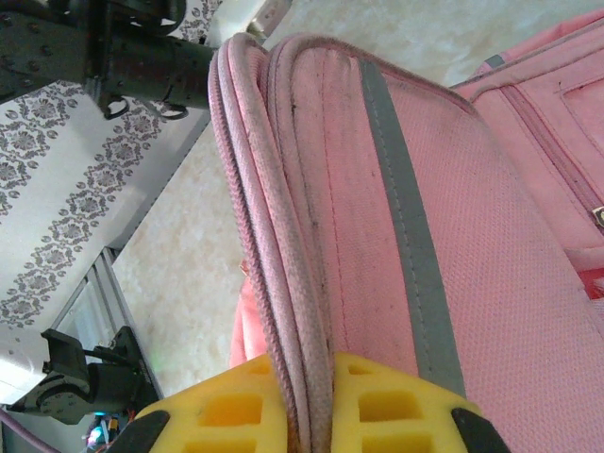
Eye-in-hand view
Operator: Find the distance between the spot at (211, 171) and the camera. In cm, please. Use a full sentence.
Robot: The spot at (211, 171) appears at a camera distance of 59.5 cm.
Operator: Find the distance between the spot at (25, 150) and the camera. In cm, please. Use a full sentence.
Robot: The spot at (25, 150) appears at a camera distance of 57.3 cm.
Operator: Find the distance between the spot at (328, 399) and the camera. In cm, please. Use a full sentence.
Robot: The spot at (328, 399) appears at a camera distance of 6.7 cm.
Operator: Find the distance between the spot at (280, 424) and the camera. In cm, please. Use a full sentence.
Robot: The spot at (280, 424) appears at a camera distance of 6.2 cm.
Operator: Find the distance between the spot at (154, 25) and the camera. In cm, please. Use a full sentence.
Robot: The spot at (154, 25) appears at a camera distance of 29.0 cm.
